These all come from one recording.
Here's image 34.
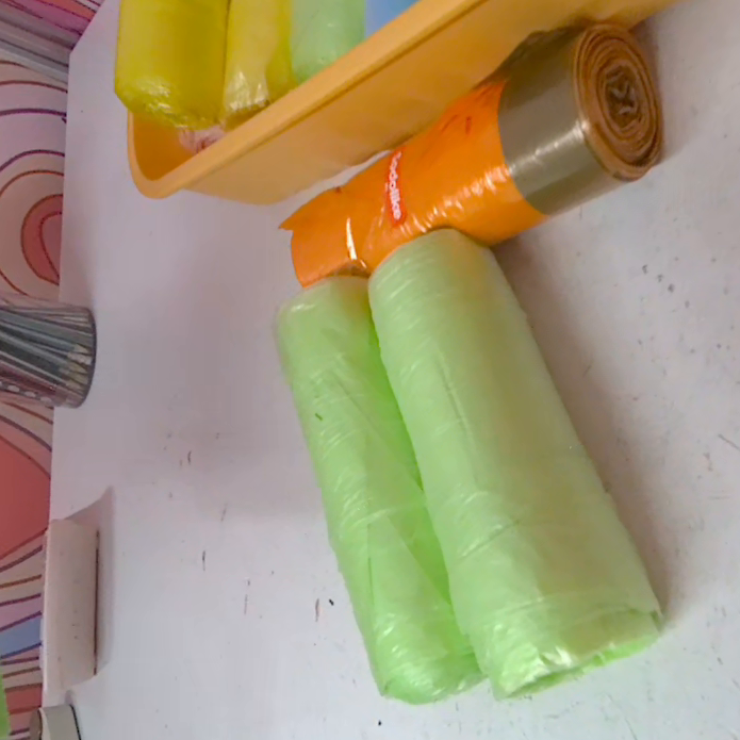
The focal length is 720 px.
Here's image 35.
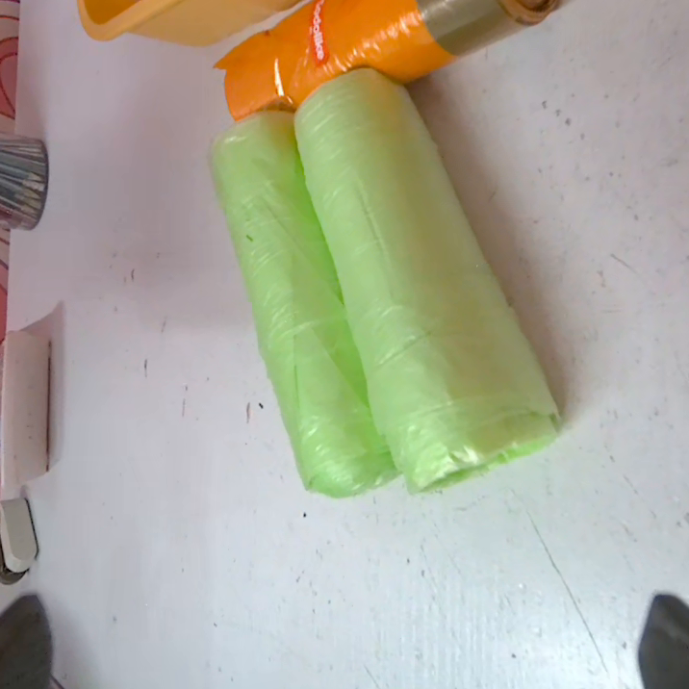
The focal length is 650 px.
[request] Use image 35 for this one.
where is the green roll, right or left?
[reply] right
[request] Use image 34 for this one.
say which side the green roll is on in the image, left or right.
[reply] right
